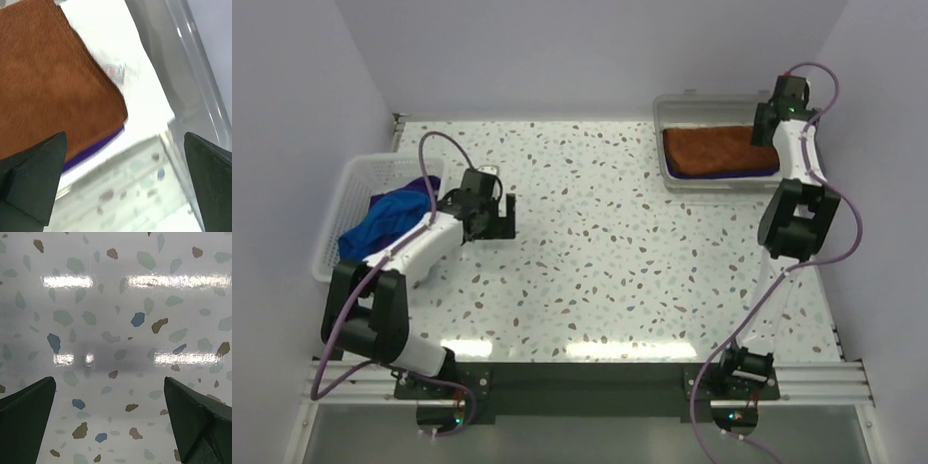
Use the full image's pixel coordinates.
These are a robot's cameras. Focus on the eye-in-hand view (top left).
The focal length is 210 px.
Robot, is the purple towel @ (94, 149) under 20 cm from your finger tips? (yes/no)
Yes

